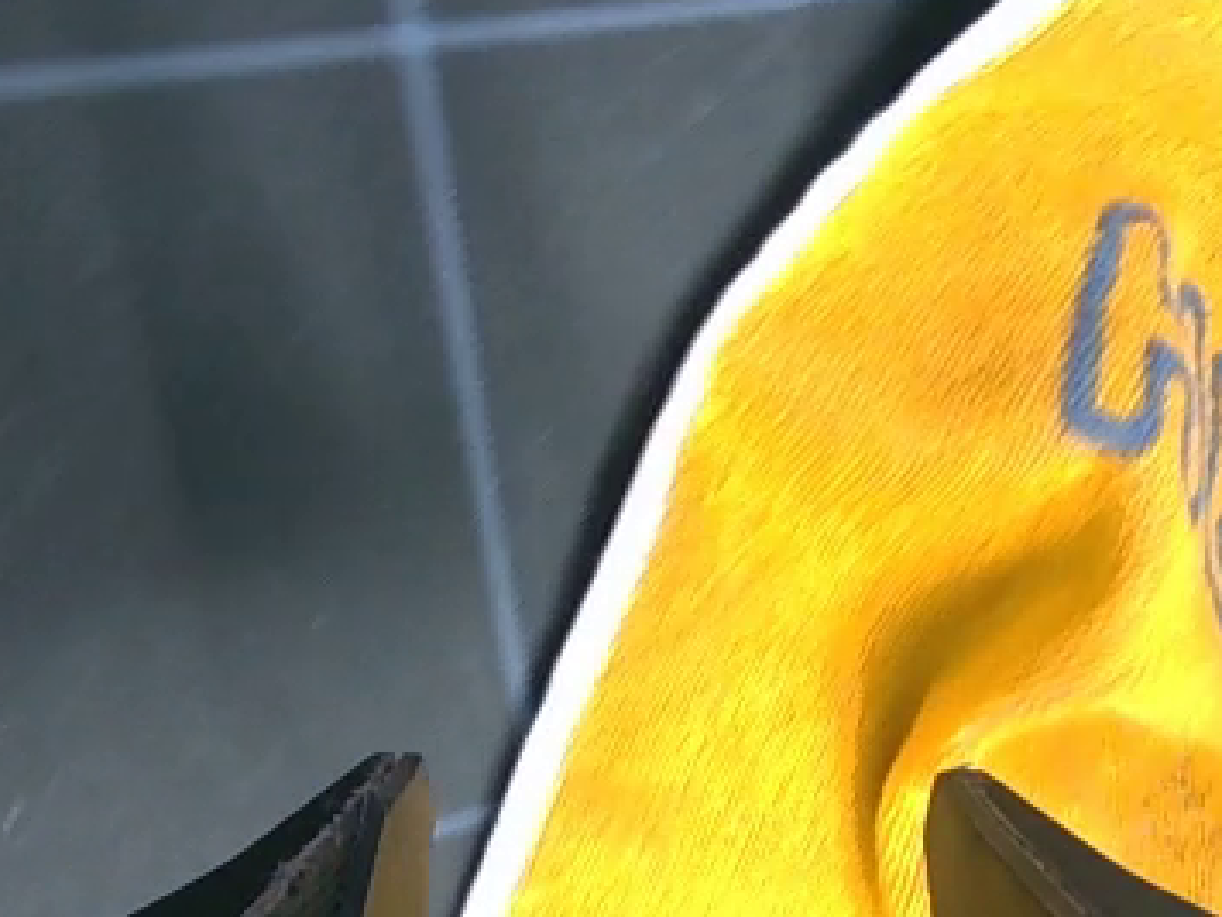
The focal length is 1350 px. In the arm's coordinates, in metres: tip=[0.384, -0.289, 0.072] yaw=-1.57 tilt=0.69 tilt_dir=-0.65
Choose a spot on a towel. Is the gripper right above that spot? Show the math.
Towel: at (1134, 458)
Spot straight below the gripper: (510, 632)
Offset right in the image ≈ 0.097 m
Offset up in the image ≈ 0.020 m
Image right, in the arm's axes = (cos(yaw), sin(yaw)) = (cos(-1.57), sin(-1.57)) = (0.001, -1.000)
Image up, in the arm's axes = (-sin(yaw), cos(yaw)) = (1.000, 0.001)
Move = offset right × image right + offset up × image up = 0.097 × (0.001, -1.000) + 0.020 × (1.000, 0.001) = (0.020, -0.097) m
New position = tip + move = (0.384, -0.289) + (0.020, -0.097) = (0.404, -0.386) m
Distance to move = √(0.020² + (-0.097)²) = 0.099 m
Lined up (within 0.02 m)? 0.099 ≥ 0.02, so no
